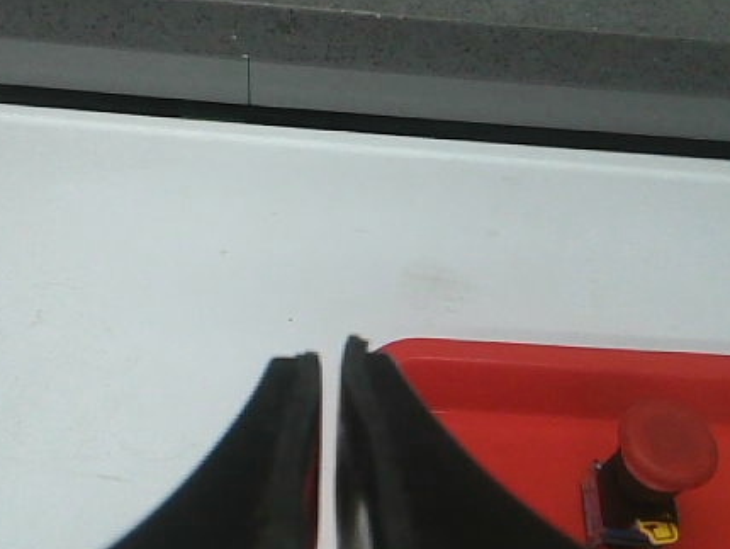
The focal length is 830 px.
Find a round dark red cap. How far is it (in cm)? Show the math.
Pixel: (664, 441)
Edge pixels: (620, 447), (715, 447)
Size in pixels = 715 − 620 = 95 px
Physical size ≈ 3.7 cm
Depth = focal length × physical size ÷ size in pixels = 830 × 3.7 ÷ 95 = 32.3 cm
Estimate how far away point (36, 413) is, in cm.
40.9
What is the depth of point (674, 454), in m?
0.33
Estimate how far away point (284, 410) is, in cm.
9.5
